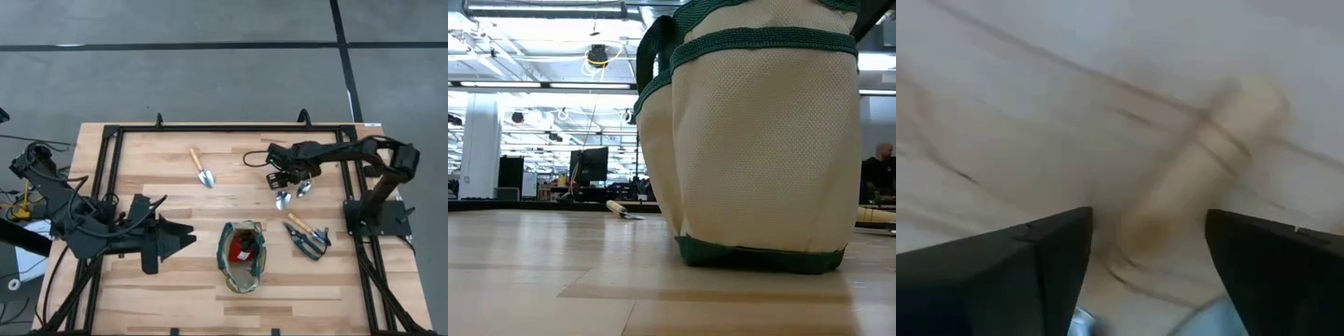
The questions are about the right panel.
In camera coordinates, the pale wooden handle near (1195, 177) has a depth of 11 cm.
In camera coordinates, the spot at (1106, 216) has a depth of 11 cm.
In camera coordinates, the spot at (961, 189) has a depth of 11 cm.
